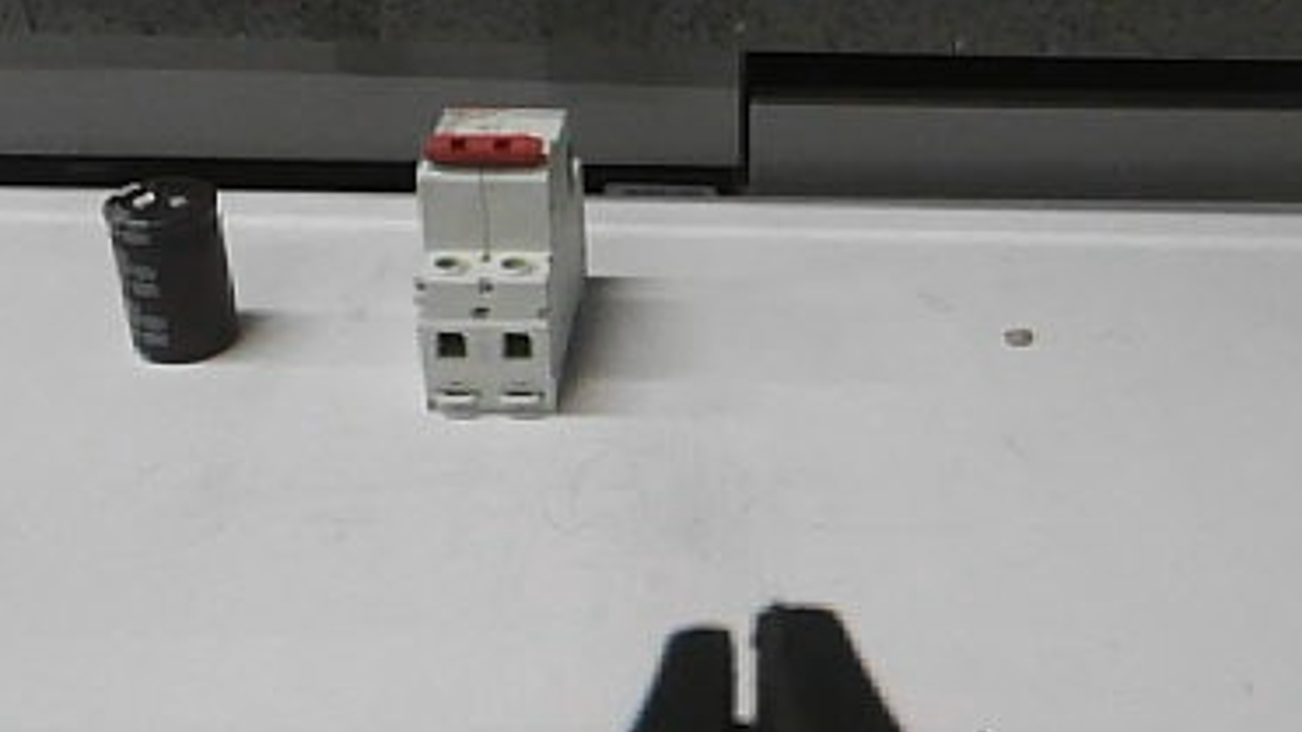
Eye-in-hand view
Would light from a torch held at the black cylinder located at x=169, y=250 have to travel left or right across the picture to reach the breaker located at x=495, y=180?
Right.
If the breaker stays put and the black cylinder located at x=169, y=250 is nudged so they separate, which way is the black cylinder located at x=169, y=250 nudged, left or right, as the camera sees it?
Left.
